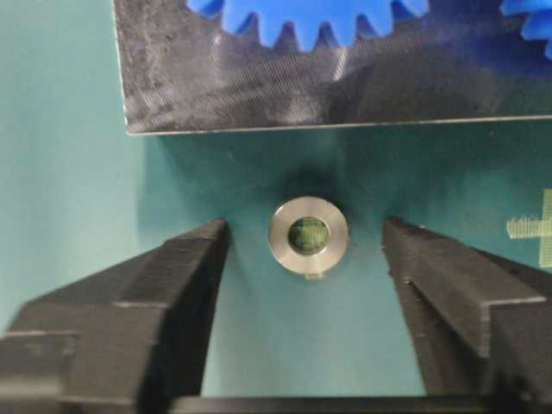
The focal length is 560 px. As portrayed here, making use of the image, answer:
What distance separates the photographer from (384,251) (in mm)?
153

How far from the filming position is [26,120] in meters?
0.16

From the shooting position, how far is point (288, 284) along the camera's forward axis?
173 millimetres

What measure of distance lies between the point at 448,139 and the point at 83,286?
110mm

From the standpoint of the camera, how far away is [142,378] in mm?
83

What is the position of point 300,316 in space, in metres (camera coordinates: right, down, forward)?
(0.009, 0.032, 0.176)

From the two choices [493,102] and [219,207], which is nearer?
[493,102]

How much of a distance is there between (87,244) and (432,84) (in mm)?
108

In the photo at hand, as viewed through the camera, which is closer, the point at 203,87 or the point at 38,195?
the point at 203,87

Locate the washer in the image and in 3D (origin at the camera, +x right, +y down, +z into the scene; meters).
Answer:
(309, 235), at (0.011, 0.006, 0.168)

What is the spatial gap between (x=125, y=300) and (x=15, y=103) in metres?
0.09

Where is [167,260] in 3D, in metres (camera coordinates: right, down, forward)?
(-0.021, 0.009, 0.113)

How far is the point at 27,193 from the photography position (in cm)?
16.5

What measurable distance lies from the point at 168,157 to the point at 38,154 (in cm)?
3.8

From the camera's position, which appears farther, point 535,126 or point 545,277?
point 535,126

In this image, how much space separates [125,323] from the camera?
84 mm

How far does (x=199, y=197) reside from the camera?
0.17 metres

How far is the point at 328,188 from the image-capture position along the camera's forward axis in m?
0.17
